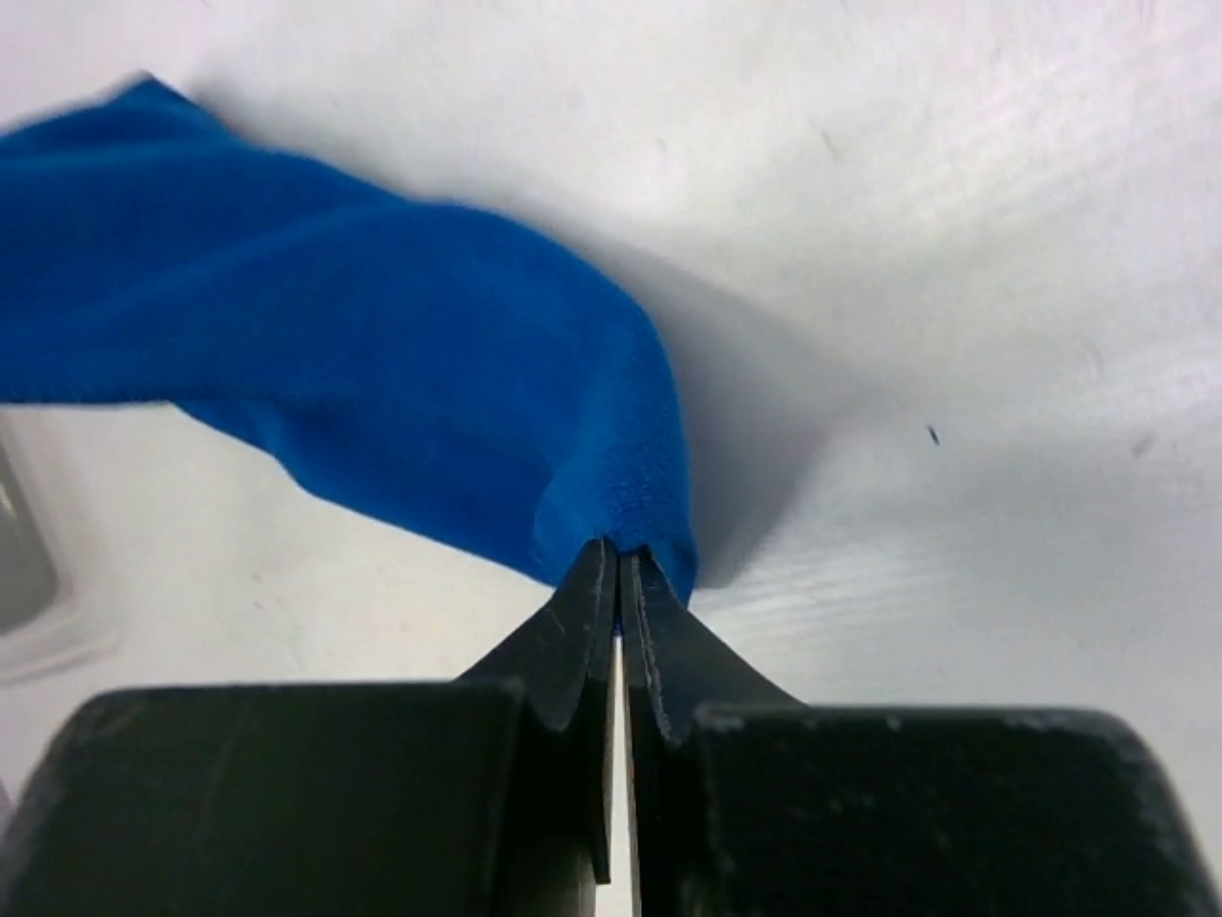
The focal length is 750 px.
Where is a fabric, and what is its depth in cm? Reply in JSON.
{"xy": [380, 363], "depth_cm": 22.4}
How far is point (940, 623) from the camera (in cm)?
19.7
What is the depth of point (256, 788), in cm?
3.1
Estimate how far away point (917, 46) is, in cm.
16.8
